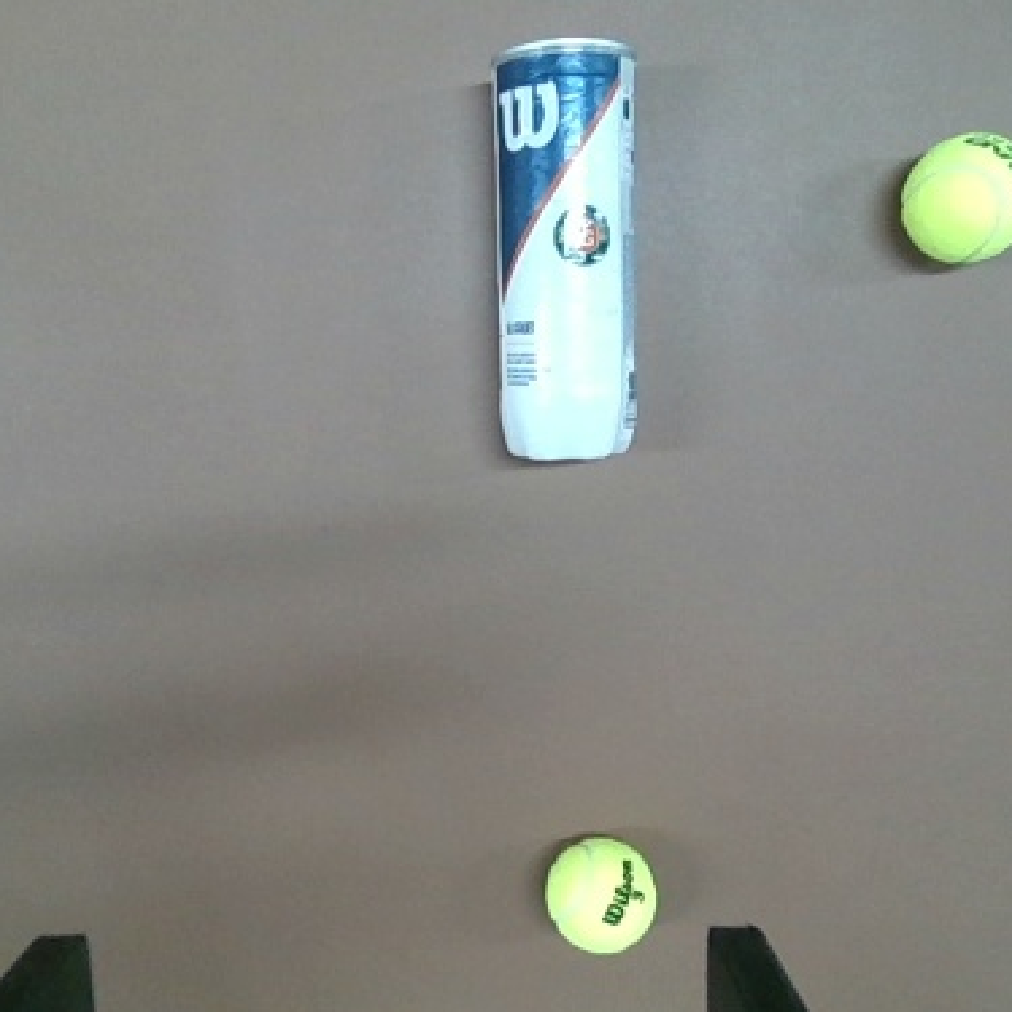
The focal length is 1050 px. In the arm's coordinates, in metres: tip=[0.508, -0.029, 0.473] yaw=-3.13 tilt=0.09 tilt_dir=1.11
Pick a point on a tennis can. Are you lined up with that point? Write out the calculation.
Tennis can: at (568, 249)
Spot straight below the gripper: (476, 513)
Error right in the image ≈ 0.050 m
Error up in the image ≈ 0.145 m
Image right, in the arm's axes = (cos(yaw), sin(yaw)) = (cos(-3.13), sin(-3.13)) = (-1.000, -0.012)
Image up, in the arm's axes = (-sin(yaw), cos(yaw)) = (0.012, -1.000)
Move = error right · image right + error up · image up = 0.050 · (-1.000, -0.012) + 0.145 · (0.012, -1.000) = (-0.048, -0.146) m
New position = tip + move = (0.508, -0.029) + (-0.048, -0.146) = (0.460, -0.175) m
Length of the move = √((-0.048)² + (-0.146)²) = 0.154 m
Lined up (within 0.02 m)? 0.154 ≥ 0.02, so no
